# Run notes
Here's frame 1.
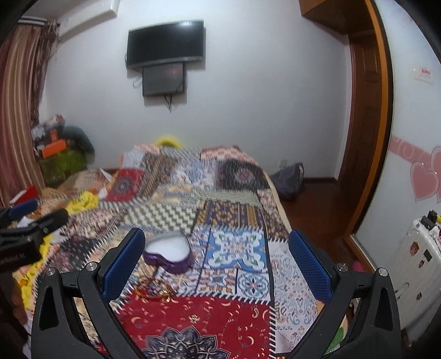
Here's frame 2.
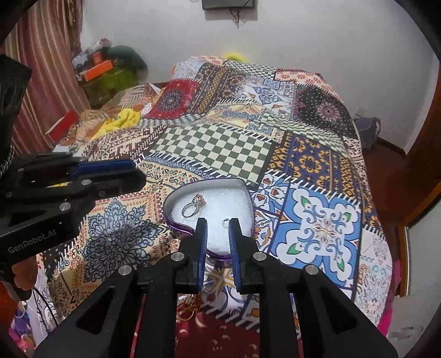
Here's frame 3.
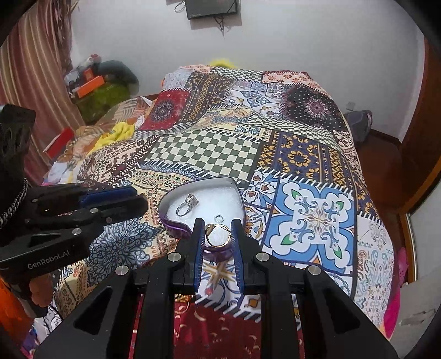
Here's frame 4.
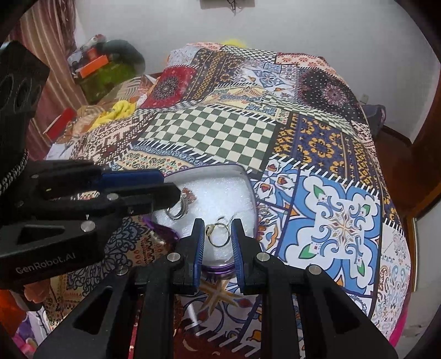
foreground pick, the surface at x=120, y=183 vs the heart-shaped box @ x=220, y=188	The surface at x=120, y=183
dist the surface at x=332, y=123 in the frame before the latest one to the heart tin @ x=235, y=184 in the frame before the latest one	0.51 m
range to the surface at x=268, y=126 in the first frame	1.61 m
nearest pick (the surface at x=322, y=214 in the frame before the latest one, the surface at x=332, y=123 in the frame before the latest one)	The surface at x=322, y=214 in the frame before the latest one
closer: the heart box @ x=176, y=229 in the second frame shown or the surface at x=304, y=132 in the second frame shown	The heart box @ x=176, y=229 in the second frame shown
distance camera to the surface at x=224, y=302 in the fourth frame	0.11 m
